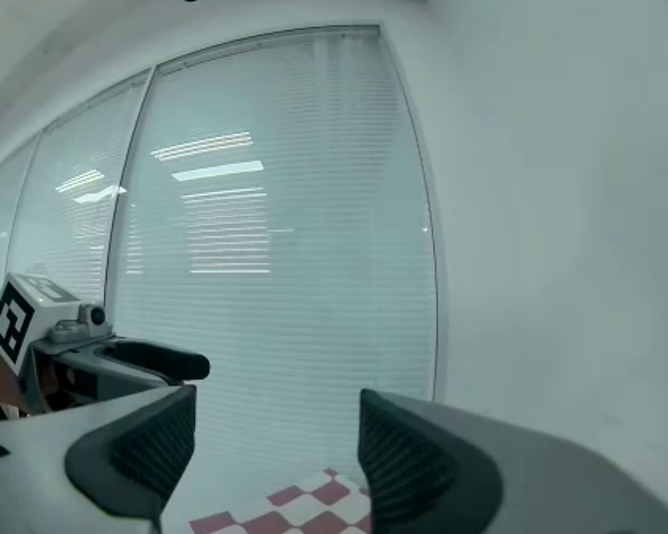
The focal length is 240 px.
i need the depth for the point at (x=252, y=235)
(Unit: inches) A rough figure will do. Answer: about 25 inches
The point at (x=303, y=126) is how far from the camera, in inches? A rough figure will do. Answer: about 28 inches
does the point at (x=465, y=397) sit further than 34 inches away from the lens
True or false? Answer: false
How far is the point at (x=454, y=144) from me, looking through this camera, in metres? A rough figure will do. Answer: about 0.69 metres
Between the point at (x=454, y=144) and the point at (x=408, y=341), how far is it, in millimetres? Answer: about 592 millimetres
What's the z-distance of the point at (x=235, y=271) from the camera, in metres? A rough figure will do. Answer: about 0.63 metres
